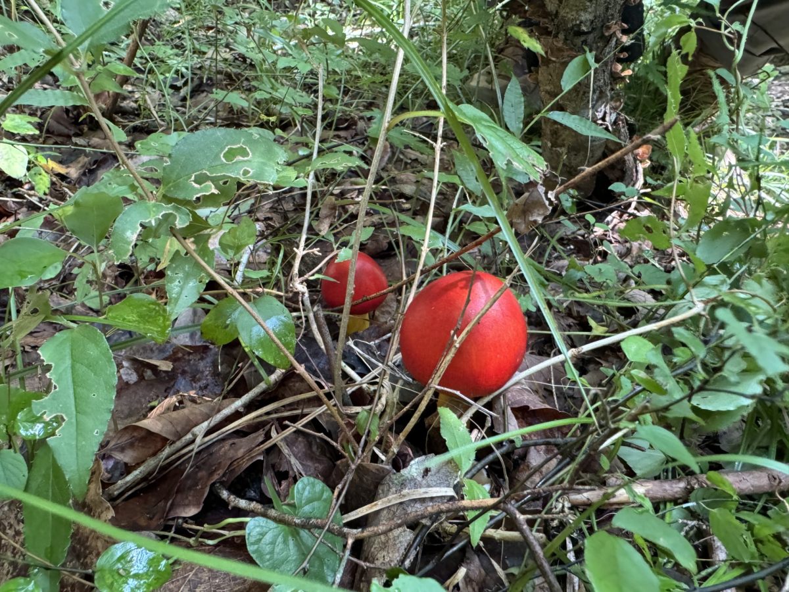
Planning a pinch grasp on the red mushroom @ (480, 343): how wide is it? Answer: 62 mm.
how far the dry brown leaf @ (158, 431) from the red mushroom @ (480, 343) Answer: 179 mm.
